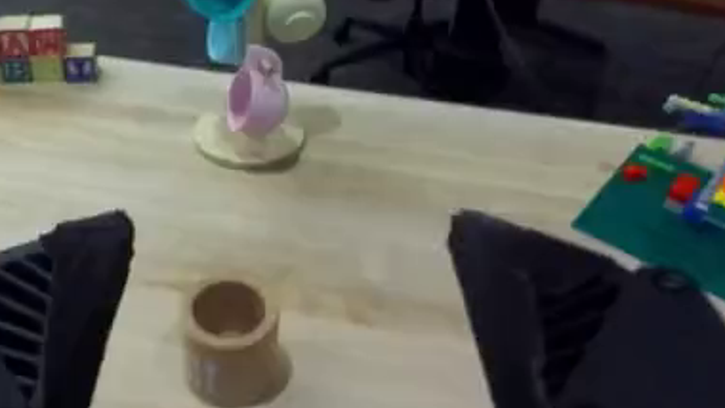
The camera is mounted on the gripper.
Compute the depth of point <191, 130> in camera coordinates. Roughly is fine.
64 centimetres.

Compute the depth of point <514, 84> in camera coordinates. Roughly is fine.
244 centimetres.

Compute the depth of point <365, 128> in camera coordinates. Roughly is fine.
67 centimetres.

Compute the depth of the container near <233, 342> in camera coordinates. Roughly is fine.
39 centimetres.

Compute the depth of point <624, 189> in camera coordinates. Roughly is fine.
63 centimetres.

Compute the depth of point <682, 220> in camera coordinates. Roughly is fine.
60 centimetres.

